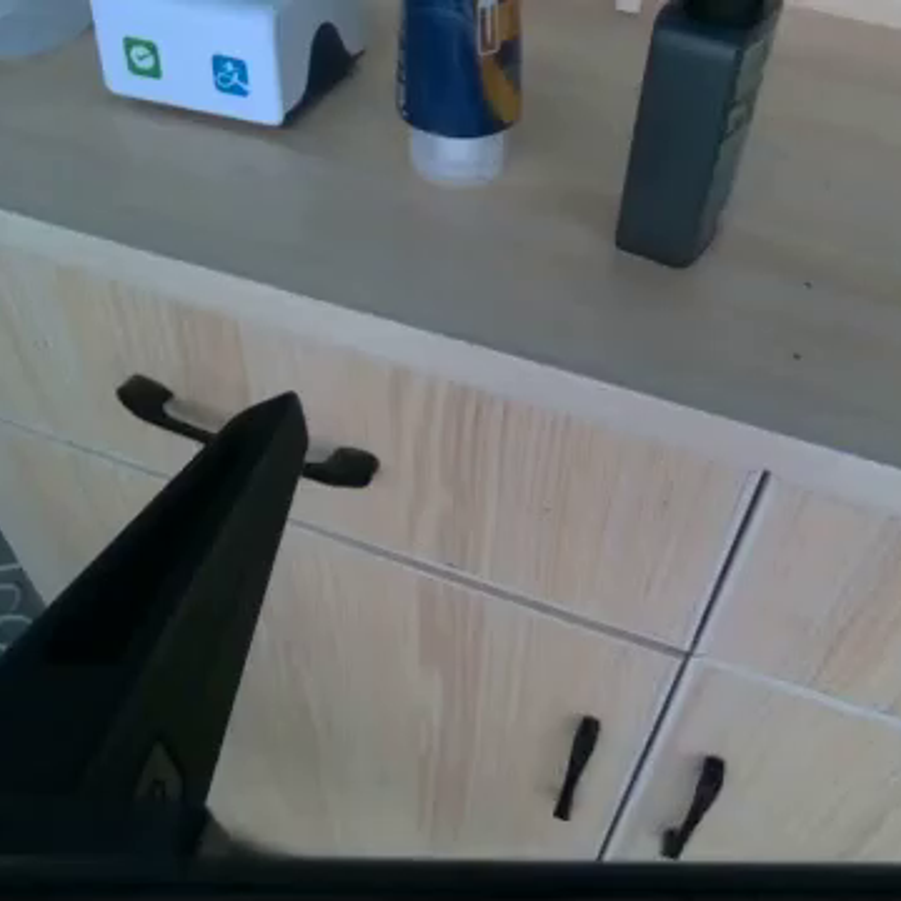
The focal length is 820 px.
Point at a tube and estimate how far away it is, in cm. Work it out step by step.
Location: (454, 71)
Opposite edges: (399, 91), (521, 91)
Size in pixels = 521 - 399 = 122 px
Physical size ≈ 5.4 cm
Distance = focal length * physical size / size in pixels = 820 * 5.4 / 122 = 36.3 cm
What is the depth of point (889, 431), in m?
0.302
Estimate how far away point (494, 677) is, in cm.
49.0
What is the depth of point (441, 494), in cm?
37.4
